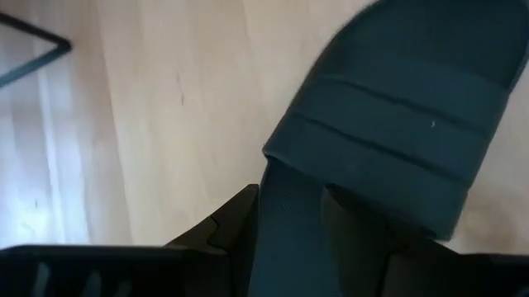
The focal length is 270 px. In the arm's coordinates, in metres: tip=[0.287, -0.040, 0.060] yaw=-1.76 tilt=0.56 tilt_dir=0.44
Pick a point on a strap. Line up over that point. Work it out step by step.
Strap: at (380, 124)
Spot straight below the gripper: (311, 192)
Offset right in the picture ≈ 0.037 m
Offset up in the picture ≈ 0.037 m
Picture right, in the arm's axes = (cos(yaw), sin(yaw)) = (cos(-1.76), sin(-1.76)) = (-0.188, -0.982)
Picture up, in the arm's axes = (-sin(yaw), cos(yaw)) = (0.982, -0.188)
Move = offset right × picture right + offset up × picture up = 0.037 × (-0.188, -0.982) + 0.037 × (0.982, -0.188) = (0.029, -0.043) m
New position = tip + move = (0.287, -0.040) + (0.029, -0.043) = (0.316, -0.083) m
Distance to move = √(0.029² + (-0.043)²) = 0.052 m
Already lined up (within 0.02 m)? 0.052 ≥ 0.02, so no
